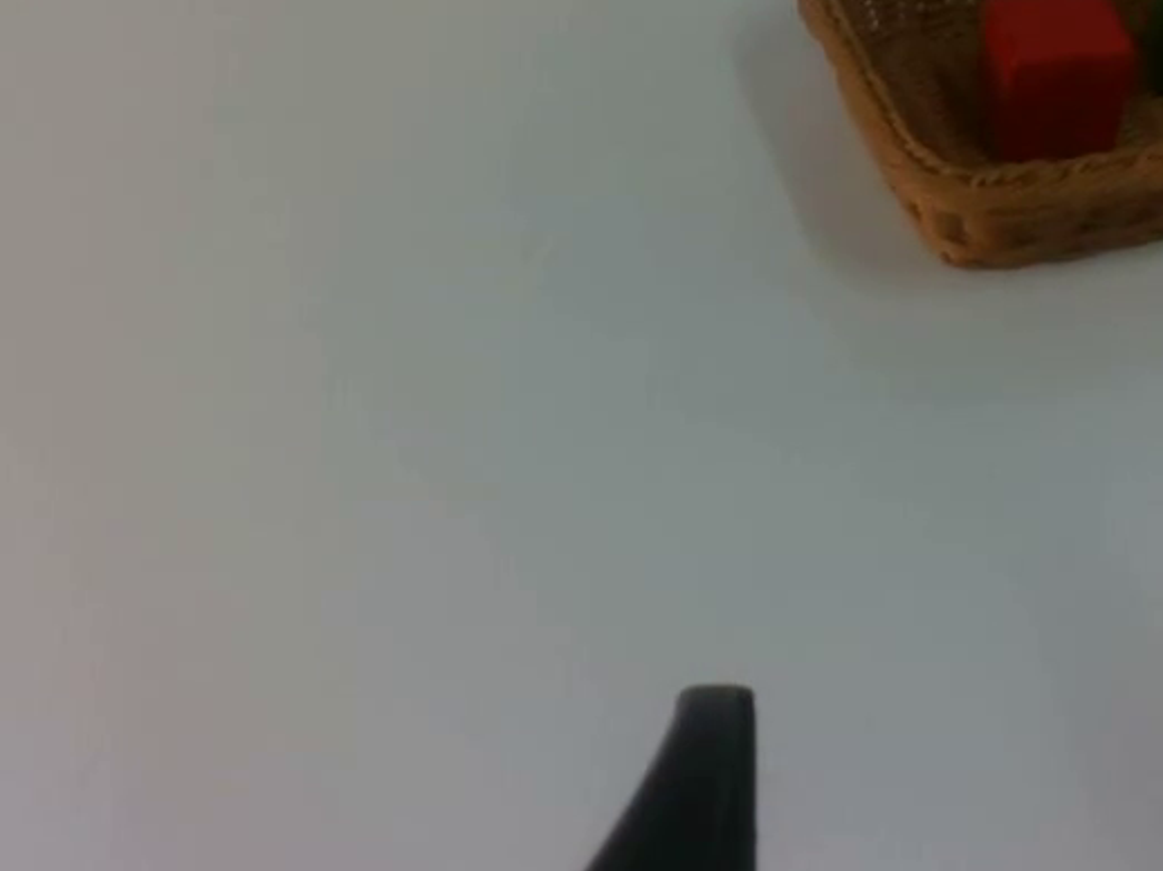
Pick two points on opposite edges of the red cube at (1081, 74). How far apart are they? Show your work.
Physical span ≈ 5.9 cm
Edges: (984, 74), (1137, 74)
Span in the image = 1137 − 984 = 153 px
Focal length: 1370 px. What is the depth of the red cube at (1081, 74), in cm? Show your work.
Distance = focal length × physical span ÷ span in the image = 1370 × 5.9 ÷ 153 = 52.8 cm
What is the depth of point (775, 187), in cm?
59.0
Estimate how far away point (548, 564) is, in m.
0.470
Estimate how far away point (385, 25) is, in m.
0.676
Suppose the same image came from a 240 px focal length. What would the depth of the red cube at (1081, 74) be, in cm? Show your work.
Distance = focal length × physical span ÷ span in the image = 240 × 5.9 ÷ 153 = 9.3 cm
